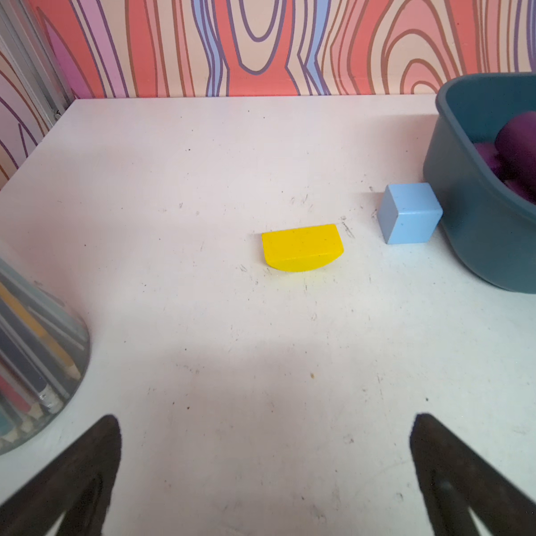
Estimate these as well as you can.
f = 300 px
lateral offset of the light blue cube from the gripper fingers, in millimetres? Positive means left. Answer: -96
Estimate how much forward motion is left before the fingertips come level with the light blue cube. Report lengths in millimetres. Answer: 128
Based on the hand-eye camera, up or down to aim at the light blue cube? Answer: up
